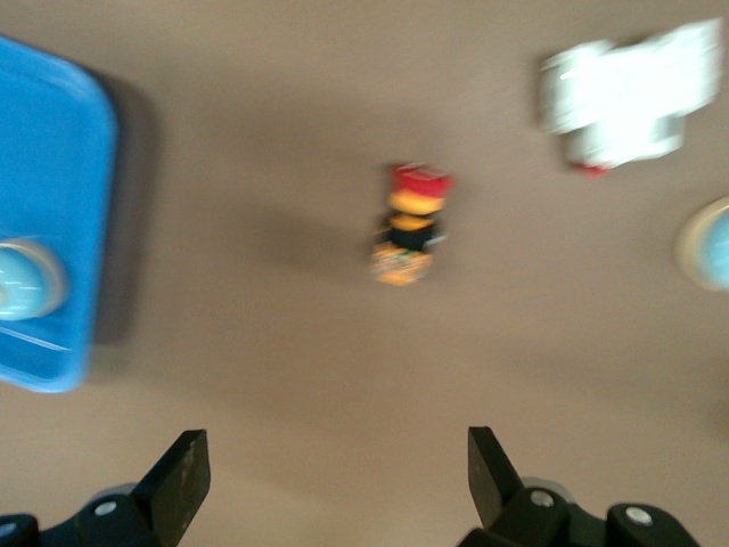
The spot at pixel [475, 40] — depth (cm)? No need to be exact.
Its depth is about 28cm.
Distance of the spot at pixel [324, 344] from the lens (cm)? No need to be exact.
About 36cm from the camera.
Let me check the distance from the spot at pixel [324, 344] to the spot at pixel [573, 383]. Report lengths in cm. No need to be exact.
My estimate is 20cm.
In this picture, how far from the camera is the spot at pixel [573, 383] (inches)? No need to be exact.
About 14in from the camera.
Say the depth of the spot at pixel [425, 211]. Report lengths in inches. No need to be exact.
Roughly 11in from the viewpoint.
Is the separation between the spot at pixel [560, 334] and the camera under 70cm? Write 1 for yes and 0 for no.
1
